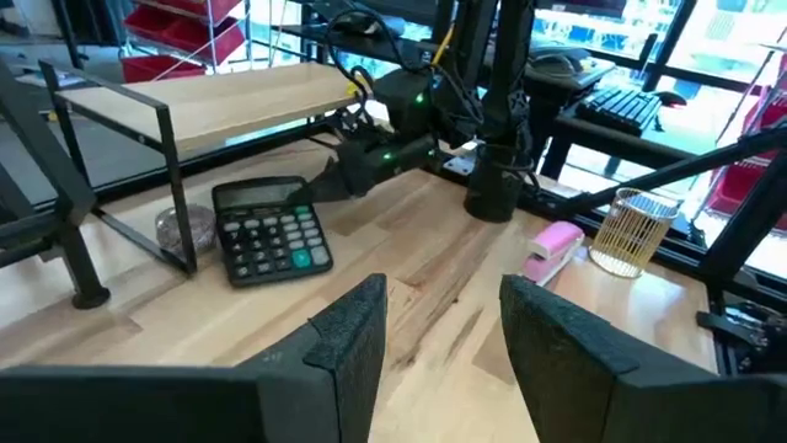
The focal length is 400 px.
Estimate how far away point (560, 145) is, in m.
1.073
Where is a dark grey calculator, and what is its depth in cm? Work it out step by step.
Position in the image: (272, 238)
Endpoints: (219, 237), (318, 221)
Span in pixels = √((318 - 219)² + (237 - 221)²) = 100 px
Physical span ≈ 12.0 cm
Depth = focal length × physical span / span in pixels = 400 × 12.0 / 100 = 48.0 cm
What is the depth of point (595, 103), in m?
1.019
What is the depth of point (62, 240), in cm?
34.4
